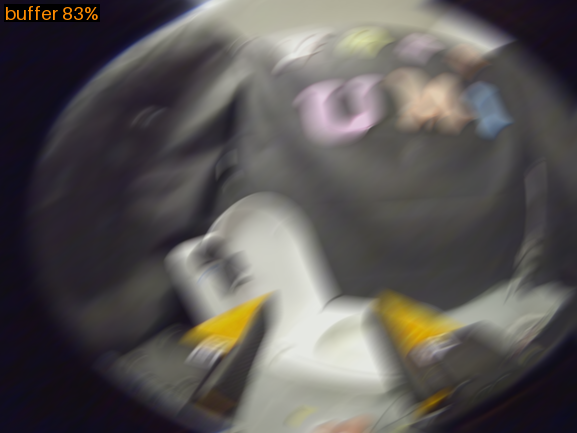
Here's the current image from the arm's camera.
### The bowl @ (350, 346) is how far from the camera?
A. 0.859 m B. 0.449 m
B

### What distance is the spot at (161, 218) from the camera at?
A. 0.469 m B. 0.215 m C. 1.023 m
A

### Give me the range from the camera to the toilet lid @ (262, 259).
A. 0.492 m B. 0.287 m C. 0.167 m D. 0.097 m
A

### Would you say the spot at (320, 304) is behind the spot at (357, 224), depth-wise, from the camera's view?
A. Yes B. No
B

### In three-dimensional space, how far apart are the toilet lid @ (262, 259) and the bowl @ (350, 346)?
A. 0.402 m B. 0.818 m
A

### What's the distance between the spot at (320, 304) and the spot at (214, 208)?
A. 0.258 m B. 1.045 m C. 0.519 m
C

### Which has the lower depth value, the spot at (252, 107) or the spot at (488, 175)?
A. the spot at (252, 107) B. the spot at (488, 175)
B

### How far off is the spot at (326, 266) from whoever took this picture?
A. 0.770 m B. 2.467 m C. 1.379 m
A

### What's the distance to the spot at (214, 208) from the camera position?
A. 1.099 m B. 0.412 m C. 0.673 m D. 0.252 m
C

